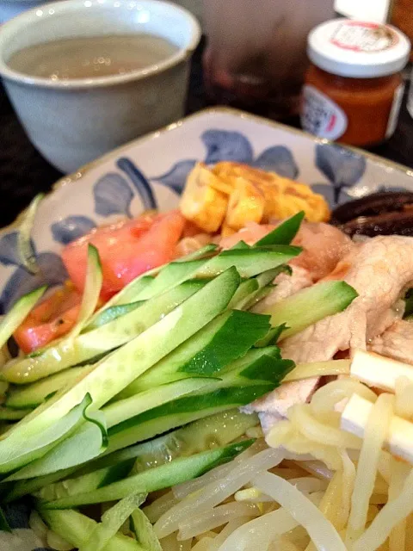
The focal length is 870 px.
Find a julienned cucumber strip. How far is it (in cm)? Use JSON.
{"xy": [140, 405], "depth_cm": 19.5}
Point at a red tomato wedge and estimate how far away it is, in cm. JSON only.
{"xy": [126, 250], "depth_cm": 25.8}
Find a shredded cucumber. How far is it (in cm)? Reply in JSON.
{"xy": [154, 478], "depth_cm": 19.7}
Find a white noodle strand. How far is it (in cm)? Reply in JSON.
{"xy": [301, 511], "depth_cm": 18.8}
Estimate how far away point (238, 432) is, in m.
0.204
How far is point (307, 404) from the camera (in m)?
0.196
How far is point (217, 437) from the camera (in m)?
0.203
